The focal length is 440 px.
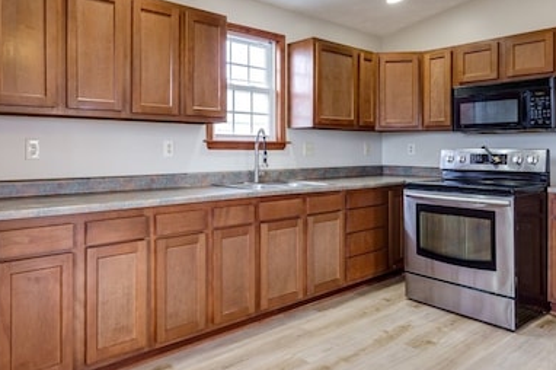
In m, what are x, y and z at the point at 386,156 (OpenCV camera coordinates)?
(1.15, -0.33, 4.97)

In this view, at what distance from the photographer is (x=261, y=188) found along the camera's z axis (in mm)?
3056

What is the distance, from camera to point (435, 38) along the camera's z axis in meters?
4.47

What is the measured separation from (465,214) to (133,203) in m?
2.37

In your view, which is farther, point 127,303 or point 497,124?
point 497,124

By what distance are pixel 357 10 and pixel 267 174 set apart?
177 centimetres

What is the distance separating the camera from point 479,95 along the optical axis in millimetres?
3890

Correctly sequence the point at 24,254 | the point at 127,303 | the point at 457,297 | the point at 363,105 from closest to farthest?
the point at 24,254 < the point at 127,303 < the point at 457,297 < the point at 363,105

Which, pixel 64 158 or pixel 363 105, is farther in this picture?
pixel 363 105

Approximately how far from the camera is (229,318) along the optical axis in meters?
2.88

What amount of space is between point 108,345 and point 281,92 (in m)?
2.45

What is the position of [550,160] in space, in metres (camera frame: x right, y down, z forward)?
(2.20, -0.22, 3.91)

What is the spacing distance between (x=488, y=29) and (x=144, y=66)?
10.4ft

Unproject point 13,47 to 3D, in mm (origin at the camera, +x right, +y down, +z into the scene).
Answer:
(-1367, -708, 2087)

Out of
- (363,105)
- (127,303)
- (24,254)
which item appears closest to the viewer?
(24,254)

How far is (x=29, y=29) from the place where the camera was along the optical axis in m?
2.13

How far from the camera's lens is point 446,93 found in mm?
4134

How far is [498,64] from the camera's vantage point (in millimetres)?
3822

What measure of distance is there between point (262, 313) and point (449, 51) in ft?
9.22

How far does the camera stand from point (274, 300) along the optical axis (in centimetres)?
317

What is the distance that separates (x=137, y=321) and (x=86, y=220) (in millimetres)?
644

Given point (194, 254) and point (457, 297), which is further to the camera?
point (457, 297)

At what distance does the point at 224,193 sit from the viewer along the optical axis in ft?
9.10
